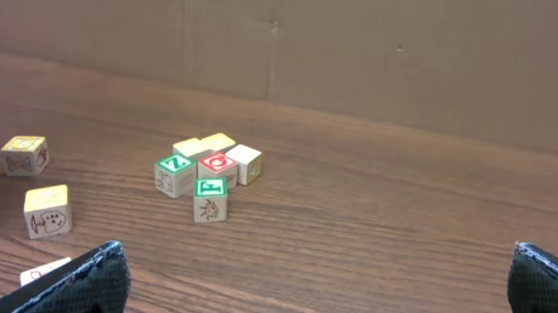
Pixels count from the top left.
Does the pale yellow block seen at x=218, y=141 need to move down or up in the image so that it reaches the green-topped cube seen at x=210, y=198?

Down.

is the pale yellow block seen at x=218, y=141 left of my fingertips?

Yes.

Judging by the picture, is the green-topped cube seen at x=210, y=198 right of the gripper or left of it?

Left.

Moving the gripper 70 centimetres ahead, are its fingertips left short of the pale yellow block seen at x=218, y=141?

No.

